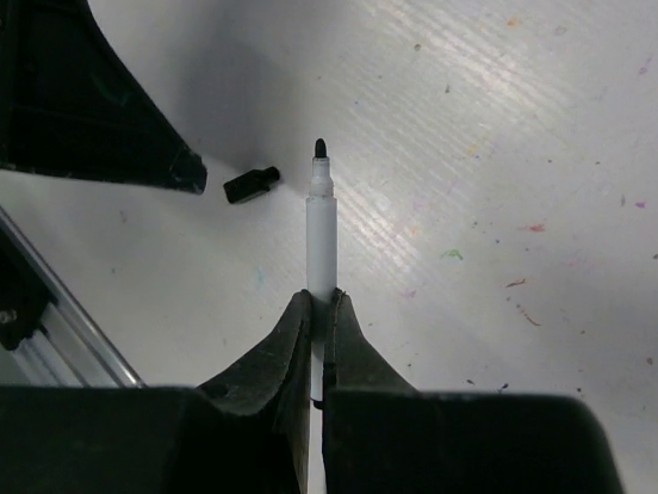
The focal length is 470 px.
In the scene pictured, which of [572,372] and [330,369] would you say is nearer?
[330,369]

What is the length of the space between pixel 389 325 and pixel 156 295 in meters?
0.165

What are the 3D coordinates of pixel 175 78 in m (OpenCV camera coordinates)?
(-0.096, -0.106, 0.294)

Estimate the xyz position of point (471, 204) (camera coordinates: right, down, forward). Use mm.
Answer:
(68, -20, 223)

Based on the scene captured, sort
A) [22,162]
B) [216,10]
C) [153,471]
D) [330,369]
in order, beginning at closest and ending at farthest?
[153,471]
[330,369]
[22,162]
[216,10]

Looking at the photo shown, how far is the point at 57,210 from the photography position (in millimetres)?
356

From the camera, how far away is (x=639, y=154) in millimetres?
191

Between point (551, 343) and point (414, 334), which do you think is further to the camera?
point (414, 334)

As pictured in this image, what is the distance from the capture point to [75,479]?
1.22 inches

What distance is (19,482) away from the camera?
0.031 m

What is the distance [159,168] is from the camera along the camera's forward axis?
213mm

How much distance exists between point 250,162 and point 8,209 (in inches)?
9.46

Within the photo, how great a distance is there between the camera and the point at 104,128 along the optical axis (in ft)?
0.644

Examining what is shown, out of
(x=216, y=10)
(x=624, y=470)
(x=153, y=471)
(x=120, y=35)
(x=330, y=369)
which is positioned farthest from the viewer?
(x=120, y=35)

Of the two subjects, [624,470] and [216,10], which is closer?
[624,470]

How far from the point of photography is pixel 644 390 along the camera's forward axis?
0.653 ft

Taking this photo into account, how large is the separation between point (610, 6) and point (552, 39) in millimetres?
24

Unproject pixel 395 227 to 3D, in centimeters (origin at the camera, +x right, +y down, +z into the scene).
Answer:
(3.4, -1.0, 24.1)

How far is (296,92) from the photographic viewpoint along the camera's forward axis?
25.8 centimetres

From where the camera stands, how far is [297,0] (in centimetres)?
25.2

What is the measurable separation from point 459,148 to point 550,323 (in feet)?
0.302

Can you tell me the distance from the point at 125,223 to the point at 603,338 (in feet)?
0.967

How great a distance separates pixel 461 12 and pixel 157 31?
190 millimetres
